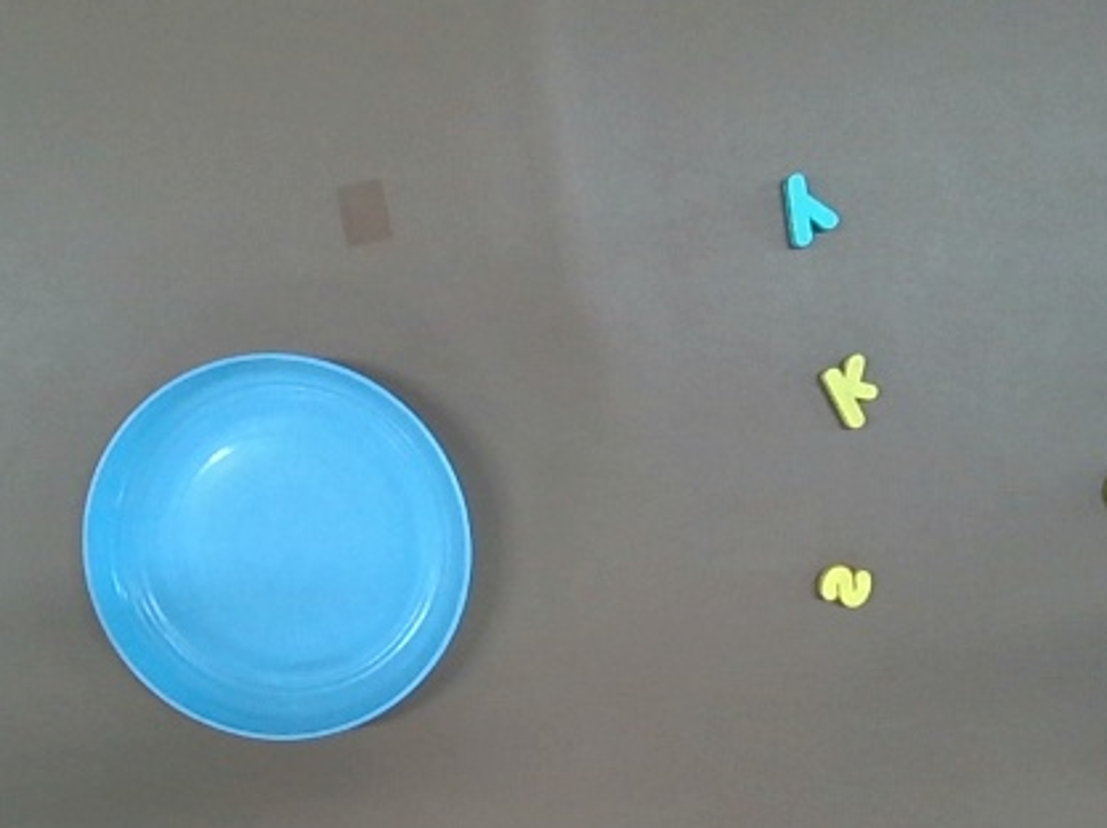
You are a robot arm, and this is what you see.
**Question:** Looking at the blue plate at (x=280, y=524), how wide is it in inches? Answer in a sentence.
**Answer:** The physical width of the blue plate at (x=280, y=524) comes out to 7.7 inches.

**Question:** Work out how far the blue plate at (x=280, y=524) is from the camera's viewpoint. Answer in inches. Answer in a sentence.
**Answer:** The picture puts the blue plate at (x=280, y=524) at a depth of 21.1 inches.

